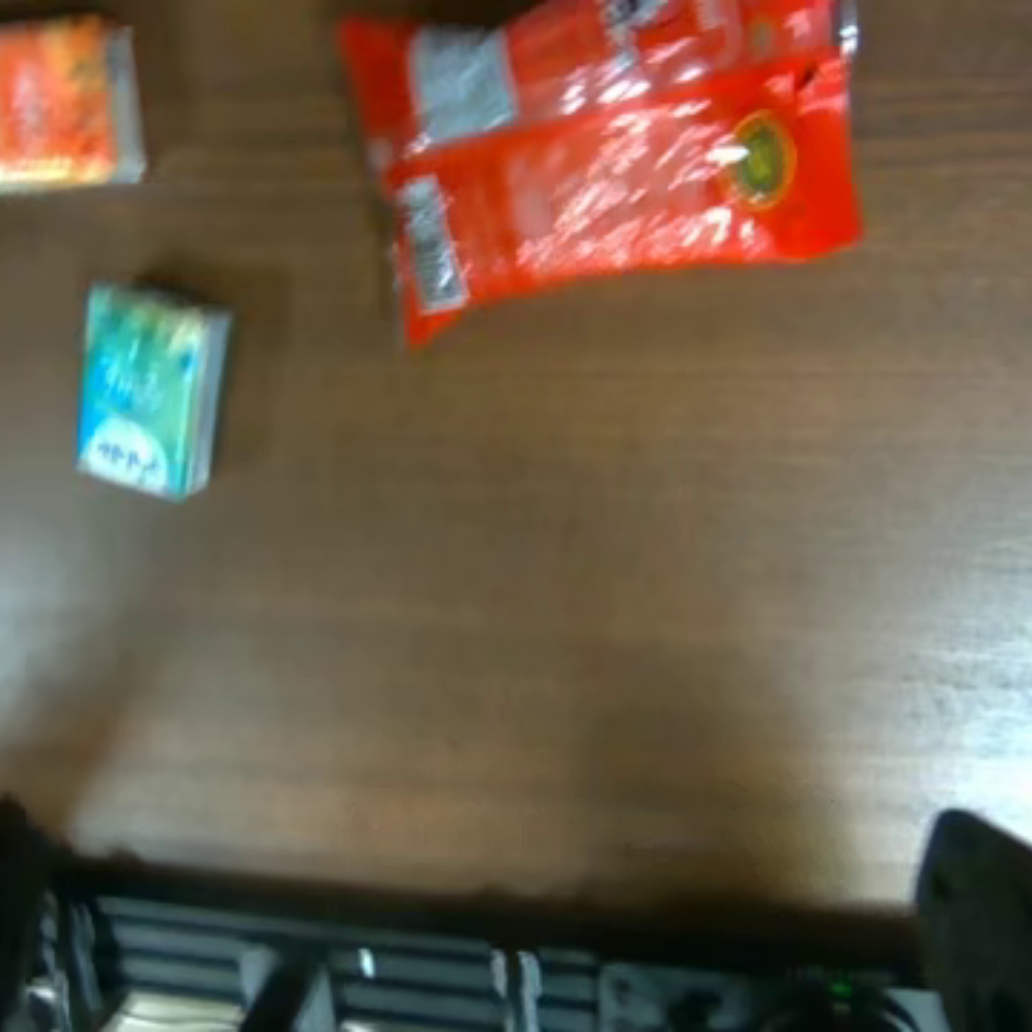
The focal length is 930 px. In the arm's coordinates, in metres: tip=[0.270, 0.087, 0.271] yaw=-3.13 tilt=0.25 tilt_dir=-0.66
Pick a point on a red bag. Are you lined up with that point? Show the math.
Red bag: pixel (606, 150)
Where the gripper would land: (625, 414)
Offset right in the image ≈ -0.008 m
Offset up in the image ≈ 0.092 m
Image right, in the arm's axes = (cos(yaw), sin(yaw)) = (cos(-3.13), sin(-3.13)) = (-1.000, -0.012)
Image up, in the arm's axes = (-sin(yaw), cos(yaw)) = (0.012, -1.000)
Move = offset right × image right + offset up × image up = -0.008 × (-1.000, -0.012) + 0.092 × (0.012, -1.000) = (0.009, -0.092) m
Goal = tip + move = (0.270, 0.087) + (0.009, -0.092) = (0.279, -0.005) m
Distance to move = √(0.009² + (-0.092)²) = 0.092 m
Lined up (within 0.02 m)? 0.092 ≥ 0.02, so no
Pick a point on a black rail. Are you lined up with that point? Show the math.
Black rail: pixel (485, 961)
Where the gripper would land: (625, 414)
Offset right in the image ≈ -0.052 m
Offset up in the image ≈ -0.258 m
Image right, in the arm's axes = (cos(yaw), sin(yaw)) = (cos(-3.13), sin(-3.13)) = (-1.000, -0.012)
Image up, in the arm's axes = (-sin(yaw), cos(yaw)) = (0.012, -1.000)
Move = offset right × image right + offset up × image up = -0.052 × (-1.000, -0.012) + (-0.258) × (0.012, -1.000) = (0.049, 0.259) m
Goal = tip + move = (0.270, 0.087) + (0.049, 0.259) = (0.319, 0.346) m
Distance to move = √(0.049² + 0.259²) = 0.264 m
Lined up (within 0.02 m)? 0.264 ≥ 0.02, so no
